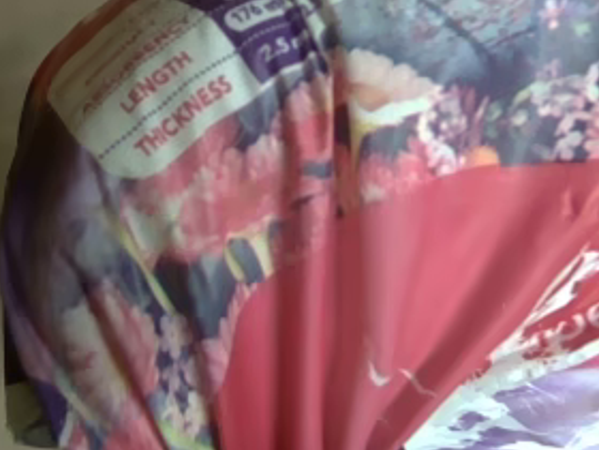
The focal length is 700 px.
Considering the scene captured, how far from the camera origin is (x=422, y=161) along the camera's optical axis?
7.5 centimetres

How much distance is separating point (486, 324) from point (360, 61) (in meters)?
0.031

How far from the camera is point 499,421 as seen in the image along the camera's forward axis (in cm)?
10.5

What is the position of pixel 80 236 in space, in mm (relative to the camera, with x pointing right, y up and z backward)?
(-22, -1, -69)

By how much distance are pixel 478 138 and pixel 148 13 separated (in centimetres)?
3.9

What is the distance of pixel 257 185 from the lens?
0.231 ft

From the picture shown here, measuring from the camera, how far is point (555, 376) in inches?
4.05

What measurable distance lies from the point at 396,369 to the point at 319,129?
0.085 ft

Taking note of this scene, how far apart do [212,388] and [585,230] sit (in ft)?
0.150

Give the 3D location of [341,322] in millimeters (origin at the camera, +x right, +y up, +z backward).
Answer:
(4, -10, -72)

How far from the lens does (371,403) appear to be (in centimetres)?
7.2

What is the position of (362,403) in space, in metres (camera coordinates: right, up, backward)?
(0.006, -0.018, -0.071)

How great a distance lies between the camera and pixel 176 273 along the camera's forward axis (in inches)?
2.75

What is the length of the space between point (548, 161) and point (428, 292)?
0.021 metres

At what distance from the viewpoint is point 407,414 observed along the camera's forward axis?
0.241 ft

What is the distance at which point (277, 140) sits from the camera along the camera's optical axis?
70mm

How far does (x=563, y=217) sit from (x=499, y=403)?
3.6cm

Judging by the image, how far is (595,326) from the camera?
9.8 cm
